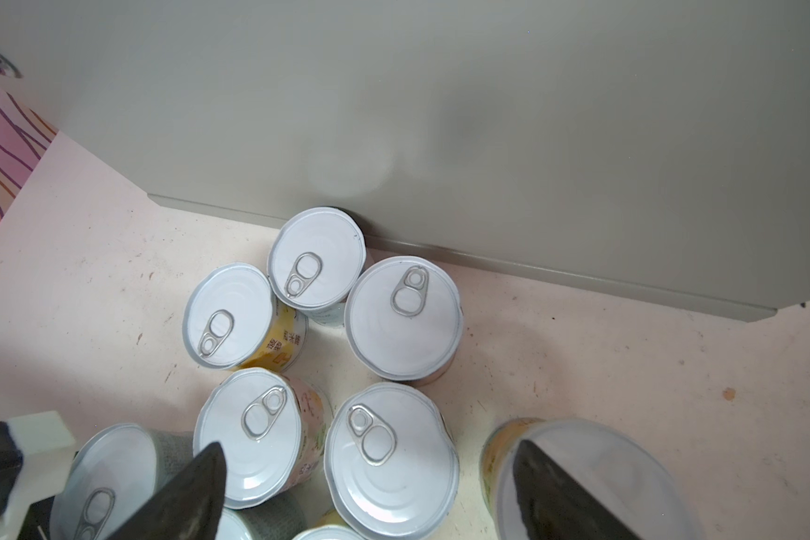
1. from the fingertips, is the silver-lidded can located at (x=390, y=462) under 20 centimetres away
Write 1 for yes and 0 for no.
1
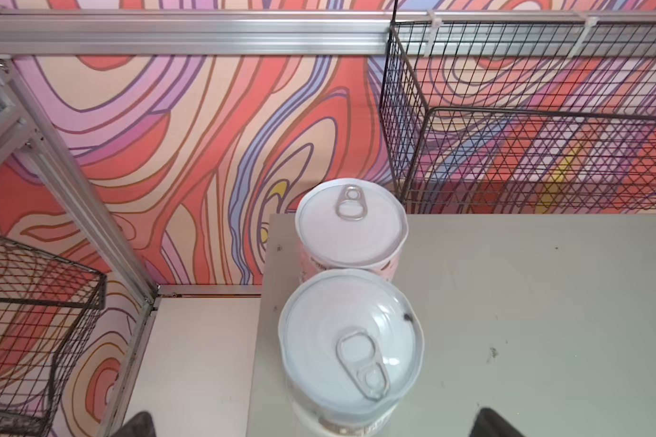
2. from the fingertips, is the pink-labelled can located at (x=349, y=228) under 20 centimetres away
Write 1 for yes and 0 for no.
1
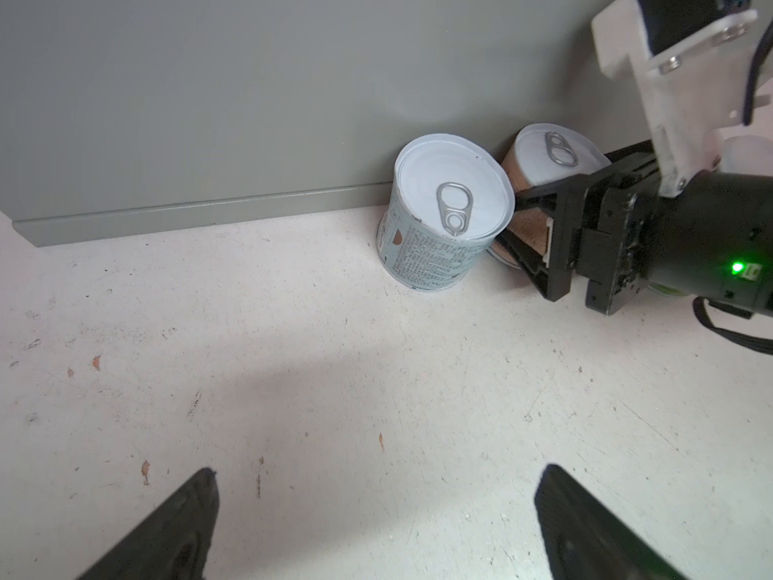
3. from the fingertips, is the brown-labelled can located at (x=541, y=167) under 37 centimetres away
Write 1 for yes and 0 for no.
1
